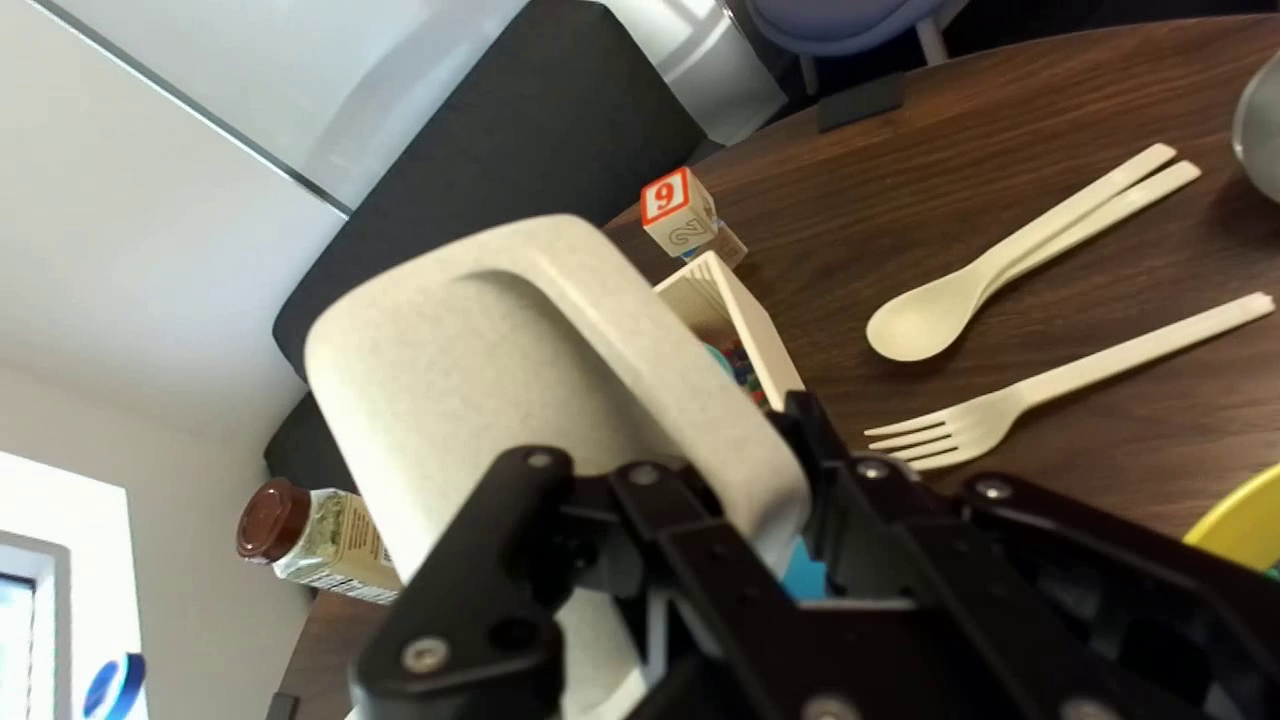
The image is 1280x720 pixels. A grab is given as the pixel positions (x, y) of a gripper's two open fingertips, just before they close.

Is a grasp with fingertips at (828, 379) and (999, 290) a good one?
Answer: No

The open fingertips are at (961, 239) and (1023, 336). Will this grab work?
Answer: Yes

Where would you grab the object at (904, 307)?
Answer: [[967, 252], [1019, 313]]

